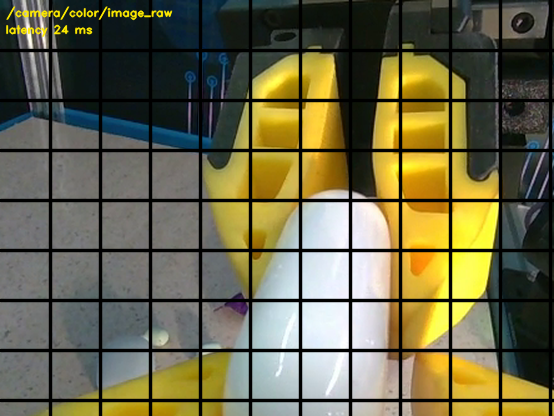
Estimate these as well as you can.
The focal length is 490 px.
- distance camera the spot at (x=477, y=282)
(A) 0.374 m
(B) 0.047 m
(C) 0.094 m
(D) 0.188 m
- (C)
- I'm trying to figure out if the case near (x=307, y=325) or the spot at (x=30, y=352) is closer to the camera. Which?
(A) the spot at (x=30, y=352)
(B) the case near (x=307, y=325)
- (B)
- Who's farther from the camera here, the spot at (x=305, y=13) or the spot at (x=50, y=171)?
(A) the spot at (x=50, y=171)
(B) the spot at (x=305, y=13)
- (A)
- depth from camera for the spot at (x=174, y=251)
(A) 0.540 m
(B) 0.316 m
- (A)
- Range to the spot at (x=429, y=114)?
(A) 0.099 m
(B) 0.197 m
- (A)
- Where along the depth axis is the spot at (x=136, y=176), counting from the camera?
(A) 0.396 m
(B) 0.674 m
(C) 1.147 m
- (B)
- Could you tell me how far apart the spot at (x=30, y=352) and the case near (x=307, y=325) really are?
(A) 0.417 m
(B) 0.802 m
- (A)
